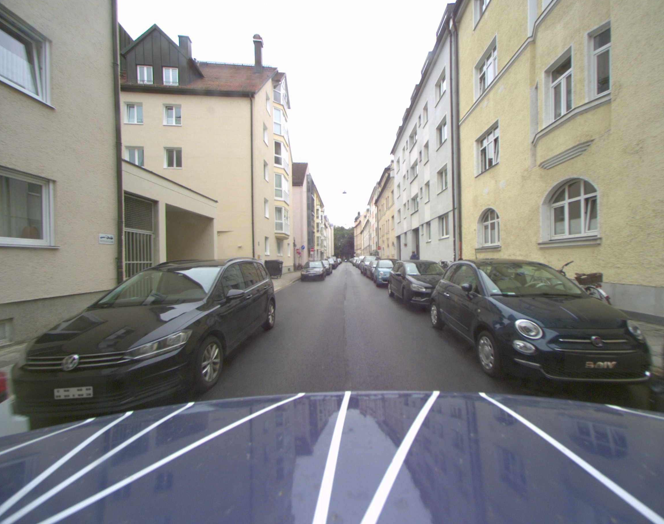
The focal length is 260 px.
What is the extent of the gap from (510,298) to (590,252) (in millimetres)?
3372

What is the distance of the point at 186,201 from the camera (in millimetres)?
9857

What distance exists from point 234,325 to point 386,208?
34735 millimetres

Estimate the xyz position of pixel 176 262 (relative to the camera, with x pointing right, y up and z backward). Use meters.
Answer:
(-6.71, -0.02, -11.90)

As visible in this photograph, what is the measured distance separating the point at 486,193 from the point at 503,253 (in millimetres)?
2763

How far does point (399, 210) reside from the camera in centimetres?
2781

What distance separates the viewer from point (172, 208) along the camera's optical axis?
9.12 m

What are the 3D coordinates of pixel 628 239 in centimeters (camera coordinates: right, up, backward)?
(607, 46, -495)

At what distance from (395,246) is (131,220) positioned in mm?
26541

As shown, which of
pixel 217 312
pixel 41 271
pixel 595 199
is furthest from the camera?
pixel 595 199

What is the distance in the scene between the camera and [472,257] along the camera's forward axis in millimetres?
11643

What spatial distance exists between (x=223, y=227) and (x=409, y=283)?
13.6 m

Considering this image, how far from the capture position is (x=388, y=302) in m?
9.79

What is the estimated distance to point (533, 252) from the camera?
25.2ft

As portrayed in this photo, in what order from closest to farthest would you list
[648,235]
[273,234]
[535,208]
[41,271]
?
[648,235] → [41,271] → [535,208] → [273,234]

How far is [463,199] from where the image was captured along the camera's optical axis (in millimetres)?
12455

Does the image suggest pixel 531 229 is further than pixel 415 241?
No

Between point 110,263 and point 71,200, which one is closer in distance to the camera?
point 71,200

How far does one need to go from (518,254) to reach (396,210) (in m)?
22.0

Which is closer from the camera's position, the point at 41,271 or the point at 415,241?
the point at 41,271

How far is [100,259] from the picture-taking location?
6.48 m

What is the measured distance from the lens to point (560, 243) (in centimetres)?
693

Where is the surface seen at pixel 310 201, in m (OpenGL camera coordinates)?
(-3.29, 9.65, -42.26)
